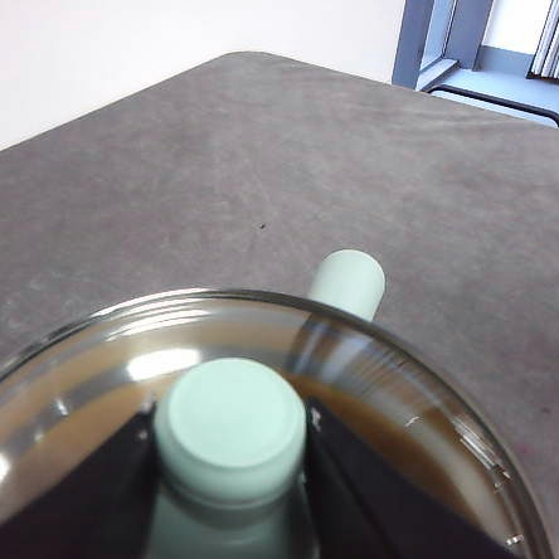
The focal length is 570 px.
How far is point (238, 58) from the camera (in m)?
0.804
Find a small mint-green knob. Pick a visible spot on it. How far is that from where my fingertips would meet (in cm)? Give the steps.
Where the fingertips would meet: at (235, 419), depth: about 12.3 cm
Small mint-green knob: at (231, 419), depth: about 10.4 cm
Forward = object depth - fingertip depth = 10.4 - 12.3 = -1.9 cm
Right of the fingertips: about -0.1 cm
Down from the fingertips: about -0.5 cm
Straight-line distance = sqrt(forward^2 + right^2 + down^2) = sqrt((-1.9)^2 + (-0.1)^2 + (-0.5)^2) = 2.0 cm
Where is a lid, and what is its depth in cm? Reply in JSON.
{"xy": [27, 426], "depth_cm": 16.5}
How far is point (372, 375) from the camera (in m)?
0.177
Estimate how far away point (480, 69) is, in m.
2.939
